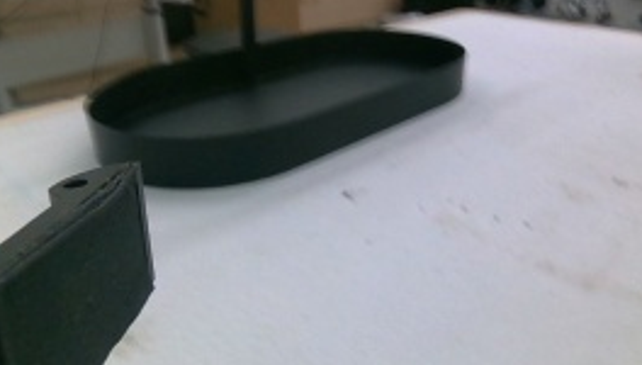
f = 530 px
Measured point to point, the tray at pixel 198,156 and the surface at 414,188 are 11.4cm apart.
The estimated distance from the surface at 579,45 to the surface at 614,356 is 47.0cm.
From the lens, the tray at pixel 198,156 is about 27.5cm away.
